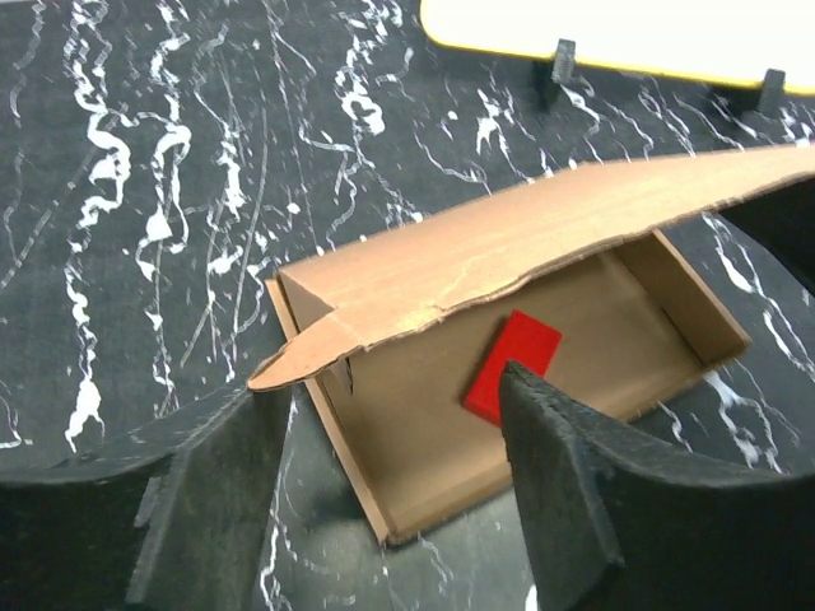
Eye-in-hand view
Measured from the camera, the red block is 256 millimetres away.
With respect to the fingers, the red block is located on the right.
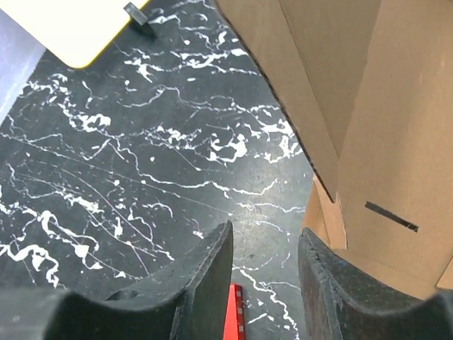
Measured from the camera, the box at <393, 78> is 216 millimetres away.
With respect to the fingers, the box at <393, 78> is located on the right.
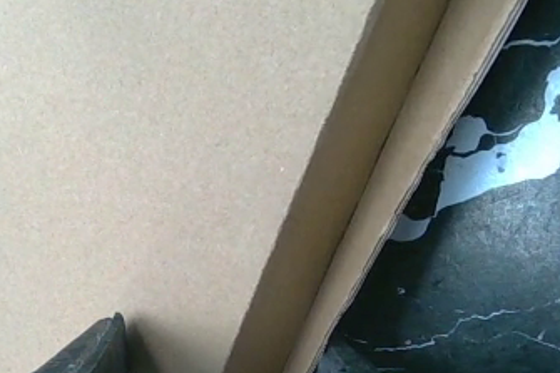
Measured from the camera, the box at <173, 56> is 136 millimetres away.
